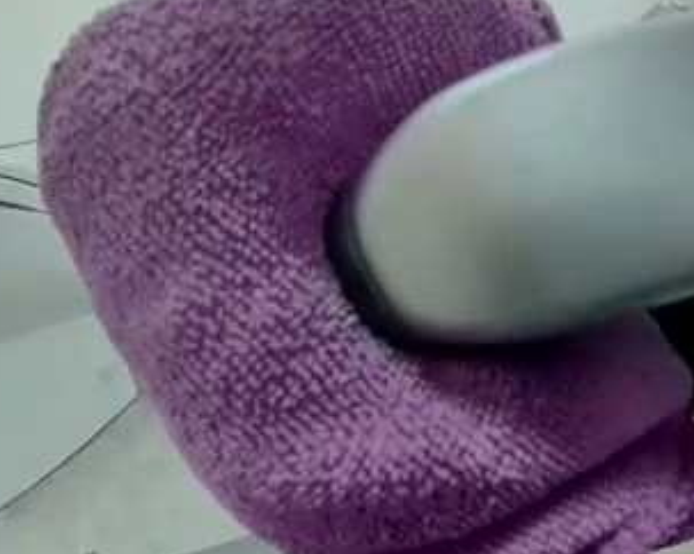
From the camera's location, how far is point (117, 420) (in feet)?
2.107

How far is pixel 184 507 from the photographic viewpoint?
1.198ft

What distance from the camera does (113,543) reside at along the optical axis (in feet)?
0.947

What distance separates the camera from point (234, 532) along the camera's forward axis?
31.9 cm

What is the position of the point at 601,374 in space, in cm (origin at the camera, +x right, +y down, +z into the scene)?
(4.6, 1.6, 5.1)

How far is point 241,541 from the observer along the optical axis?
0.305 m

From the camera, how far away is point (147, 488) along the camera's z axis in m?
0.402

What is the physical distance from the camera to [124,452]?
1.664ft

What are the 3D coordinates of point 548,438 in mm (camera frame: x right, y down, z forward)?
(34, 27, 48)

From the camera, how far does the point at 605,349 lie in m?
0.052

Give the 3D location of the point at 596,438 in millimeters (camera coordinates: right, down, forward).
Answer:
(44, 27, 47)

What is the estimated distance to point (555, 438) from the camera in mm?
47
